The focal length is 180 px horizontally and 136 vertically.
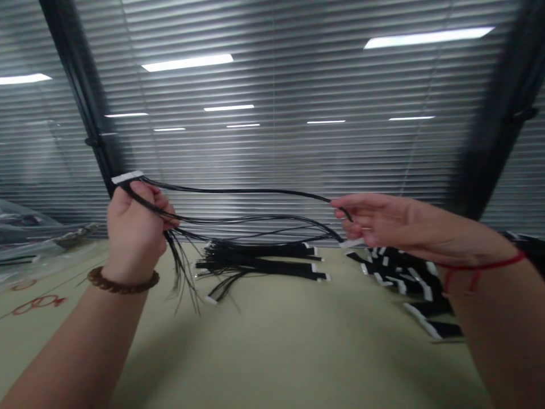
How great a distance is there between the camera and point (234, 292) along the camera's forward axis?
0.360 m

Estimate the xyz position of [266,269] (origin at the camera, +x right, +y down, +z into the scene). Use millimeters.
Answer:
(-17, 216, 444)

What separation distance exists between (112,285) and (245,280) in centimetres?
30.1

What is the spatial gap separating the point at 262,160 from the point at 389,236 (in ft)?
1.588

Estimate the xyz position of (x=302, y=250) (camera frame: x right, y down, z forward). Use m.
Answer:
(0.085, 0.181, 0.549)

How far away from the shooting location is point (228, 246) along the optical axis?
1.871 feet

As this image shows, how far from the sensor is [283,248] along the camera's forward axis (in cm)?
55.6

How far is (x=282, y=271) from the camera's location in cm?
44.0

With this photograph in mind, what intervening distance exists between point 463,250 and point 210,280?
1.364ft

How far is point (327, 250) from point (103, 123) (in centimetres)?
83.1

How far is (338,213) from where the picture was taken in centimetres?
22.9

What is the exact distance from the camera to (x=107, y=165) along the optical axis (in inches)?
19.89

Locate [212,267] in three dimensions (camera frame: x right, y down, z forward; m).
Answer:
(-0.158, 0.221, 0.454)

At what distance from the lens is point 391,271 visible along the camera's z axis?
0.442 m

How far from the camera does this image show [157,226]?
169mm

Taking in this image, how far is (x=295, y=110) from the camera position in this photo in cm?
49.3

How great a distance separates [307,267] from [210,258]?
0.260 meters
